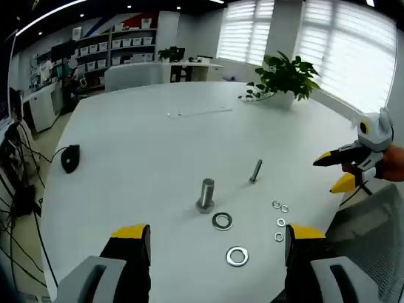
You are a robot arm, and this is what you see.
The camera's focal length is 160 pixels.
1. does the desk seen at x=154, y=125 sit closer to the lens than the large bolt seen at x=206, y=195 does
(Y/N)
N.
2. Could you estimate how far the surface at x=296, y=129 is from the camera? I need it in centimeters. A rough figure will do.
63 centimeters.
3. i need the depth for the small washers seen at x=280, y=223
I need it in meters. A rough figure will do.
0.25 meters.
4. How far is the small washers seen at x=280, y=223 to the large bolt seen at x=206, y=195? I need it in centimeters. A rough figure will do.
16 centimeters.
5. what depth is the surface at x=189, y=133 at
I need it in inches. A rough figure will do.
19 inches.
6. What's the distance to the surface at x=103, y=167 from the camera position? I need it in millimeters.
324 millimeters.
